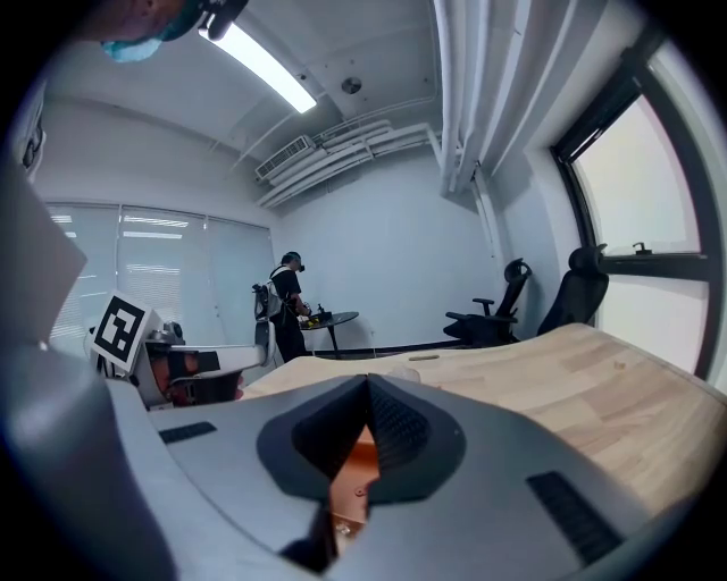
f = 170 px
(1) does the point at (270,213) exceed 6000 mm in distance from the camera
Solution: no
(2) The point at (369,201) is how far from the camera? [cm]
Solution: 220.8 cm
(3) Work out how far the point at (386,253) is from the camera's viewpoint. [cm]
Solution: 219.7 cm
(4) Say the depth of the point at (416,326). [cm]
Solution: 217.3 cm
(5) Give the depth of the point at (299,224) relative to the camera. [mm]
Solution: 2585 mm
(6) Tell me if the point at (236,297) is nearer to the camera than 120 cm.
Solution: no
